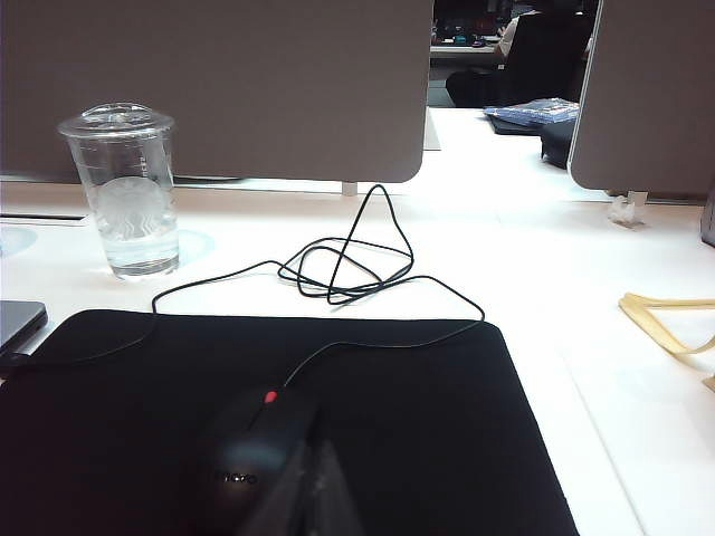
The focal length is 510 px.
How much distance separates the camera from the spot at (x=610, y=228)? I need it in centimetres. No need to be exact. The camera is 64 cm from the spot at (x=610, y=228).
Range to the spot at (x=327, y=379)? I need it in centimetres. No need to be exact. That's 36 cm.
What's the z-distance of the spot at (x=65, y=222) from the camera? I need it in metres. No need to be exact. Its depth is about 0.62 m.
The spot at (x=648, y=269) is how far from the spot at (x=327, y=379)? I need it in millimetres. I get 375 mm.
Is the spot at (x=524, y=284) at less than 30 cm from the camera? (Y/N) N.
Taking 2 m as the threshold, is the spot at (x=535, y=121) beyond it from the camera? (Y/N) N.
